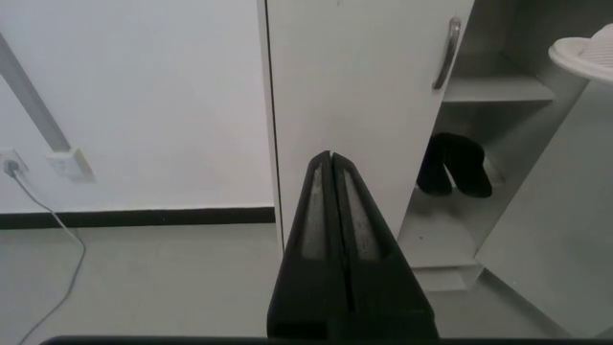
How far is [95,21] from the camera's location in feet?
1.876

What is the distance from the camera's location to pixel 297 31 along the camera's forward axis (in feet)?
1.141

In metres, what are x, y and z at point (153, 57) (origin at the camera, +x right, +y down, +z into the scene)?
(-0.302, -0.238, 0.620)

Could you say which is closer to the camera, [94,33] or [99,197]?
[94,33]

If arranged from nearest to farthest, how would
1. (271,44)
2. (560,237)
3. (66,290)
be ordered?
1. (271,44)
2. (560,237)
3. (66,290)

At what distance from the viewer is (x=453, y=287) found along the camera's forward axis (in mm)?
805

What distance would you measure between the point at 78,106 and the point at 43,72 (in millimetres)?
84

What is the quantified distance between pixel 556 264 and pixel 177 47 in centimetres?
82.0

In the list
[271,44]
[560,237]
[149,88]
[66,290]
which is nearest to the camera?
[271,44]

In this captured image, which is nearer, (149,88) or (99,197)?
(149,88)

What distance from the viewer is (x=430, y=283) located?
80.7 cm

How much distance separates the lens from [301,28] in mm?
346

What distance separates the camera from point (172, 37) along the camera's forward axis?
1.956 feet

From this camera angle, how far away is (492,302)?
78.7cm

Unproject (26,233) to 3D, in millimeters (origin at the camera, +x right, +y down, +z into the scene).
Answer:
(-826, 165, 920)

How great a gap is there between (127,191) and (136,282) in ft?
0.799

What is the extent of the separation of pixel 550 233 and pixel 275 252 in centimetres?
62.3

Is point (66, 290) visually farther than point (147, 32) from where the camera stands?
Yes

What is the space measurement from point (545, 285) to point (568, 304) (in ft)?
0.144

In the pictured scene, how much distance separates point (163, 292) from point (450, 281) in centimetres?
74.1

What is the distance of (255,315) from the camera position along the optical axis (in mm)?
753

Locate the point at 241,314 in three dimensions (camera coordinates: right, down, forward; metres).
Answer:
(-0.153, 0.332, 0.755)

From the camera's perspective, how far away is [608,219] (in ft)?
1.568
